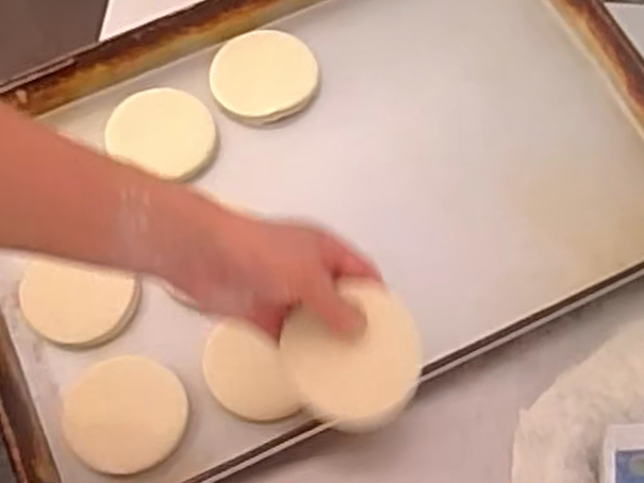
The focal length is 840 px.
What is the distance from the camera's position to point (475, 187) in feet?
2.444

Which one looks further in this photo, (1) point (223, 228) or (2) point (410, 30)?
(2) point (410, 30)

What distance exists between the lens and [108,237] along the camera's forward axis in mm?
504

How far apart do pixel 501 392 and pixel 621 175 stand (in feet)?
0.720

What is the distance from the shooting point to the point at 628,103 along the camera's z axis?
737 mm

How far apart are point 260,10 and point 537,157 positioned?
0.291 meters

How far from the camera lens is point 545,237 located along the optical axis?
2.355 ft

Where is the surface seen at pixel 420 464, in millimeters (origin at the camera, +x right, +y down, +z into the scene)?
(77, 174, 647)

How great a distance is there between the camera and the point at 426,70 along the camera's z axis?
78.4 cm

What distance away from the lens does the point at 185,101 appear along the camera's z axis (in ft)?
2.573

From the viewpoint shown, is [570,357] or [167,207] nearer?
[167,207]

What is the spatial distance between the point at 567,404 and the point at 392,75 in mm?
341

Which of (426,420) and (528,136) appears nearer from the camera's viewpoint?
(426,420)

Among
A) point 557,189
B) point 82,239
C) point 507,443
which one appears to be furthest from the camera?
point 557,189

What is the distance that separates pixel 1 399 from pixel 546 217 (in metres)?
0.466

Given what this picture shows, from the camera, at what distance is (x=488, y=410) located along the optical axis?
658mm

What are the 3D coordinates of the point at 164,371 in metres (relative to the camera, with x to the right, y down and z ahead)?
(-0.124, 0.103, 0.668)

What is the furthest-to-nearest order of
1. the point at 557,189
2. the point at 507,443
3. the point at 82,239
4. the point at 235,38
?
1. the point at 235,38
2. the point at 557,189
3. the point at 507,443
4. the point at 82,239

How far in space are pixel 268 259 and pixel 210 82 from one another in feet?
1.005

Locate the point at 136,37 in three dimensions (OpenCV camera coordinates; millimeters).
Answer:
(-169, -186, 789)

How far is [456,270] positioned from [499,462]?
0.568 feet

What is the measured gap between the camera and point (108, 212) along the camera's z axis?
498mm

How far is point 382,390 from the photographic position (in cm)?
56.1
